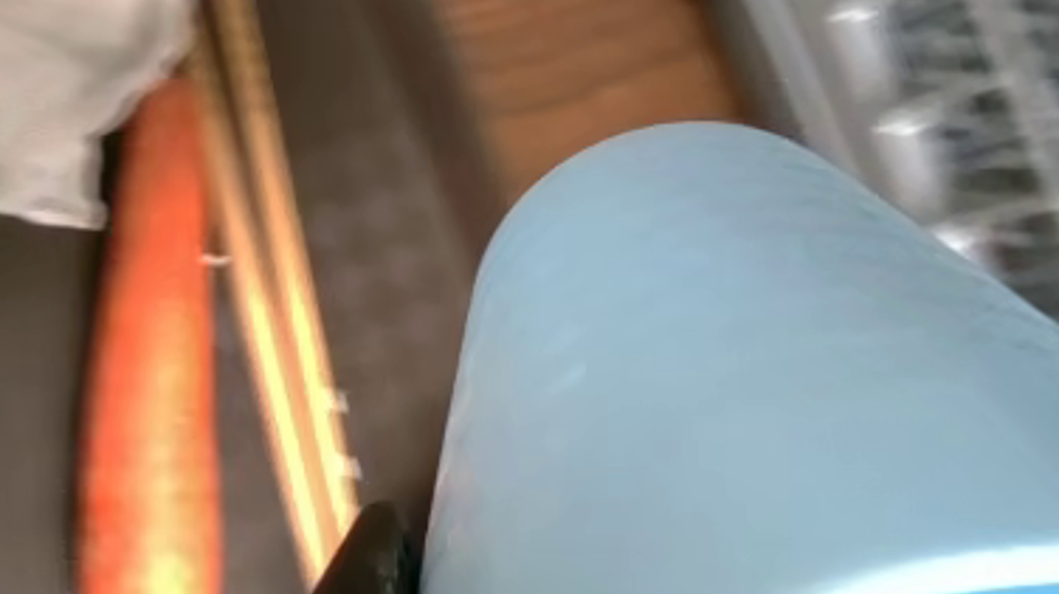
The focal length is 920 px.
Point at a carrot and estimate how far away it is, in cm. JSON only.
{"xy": [150, 482], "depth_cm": 20.0}
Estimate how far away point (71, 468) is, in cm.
21.6
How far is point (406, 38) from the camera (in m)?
0.281
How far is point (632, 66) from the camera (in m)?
0.330
